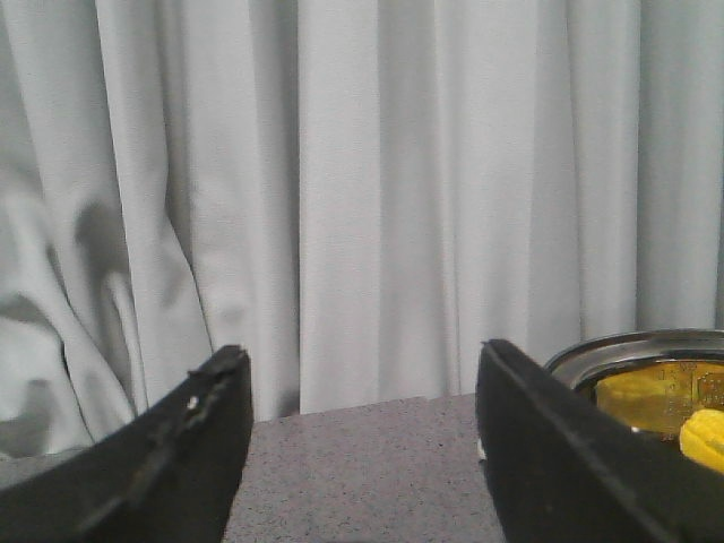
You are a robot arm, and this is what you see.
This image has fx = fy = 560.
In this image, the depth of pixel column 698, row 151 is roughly 65.4 centimetres.
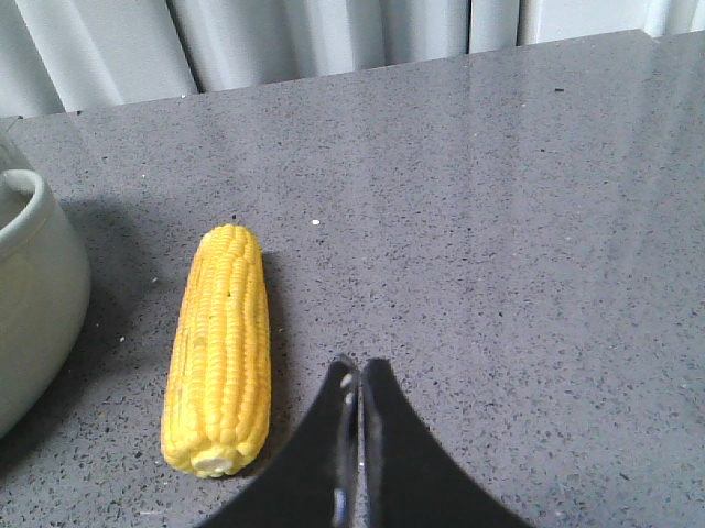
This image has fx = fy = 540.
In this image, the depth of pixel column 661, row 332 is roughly 29.7 centimetres.
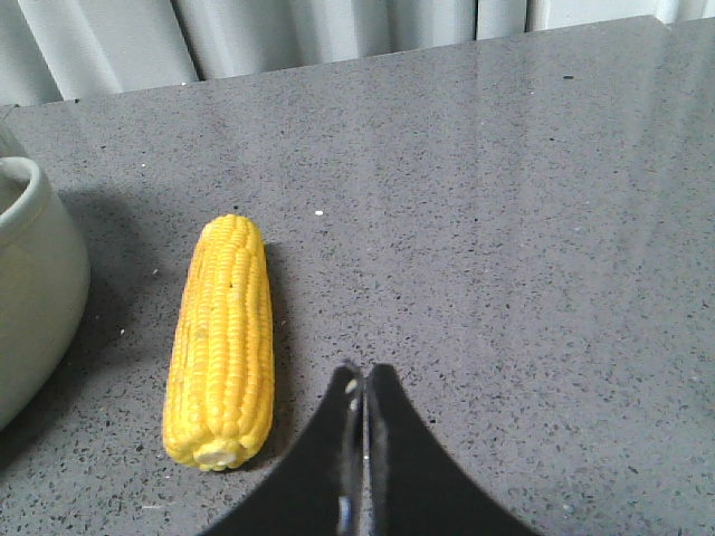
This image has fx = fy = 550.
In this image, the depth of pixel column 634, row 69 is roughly 49.8 centimetres.
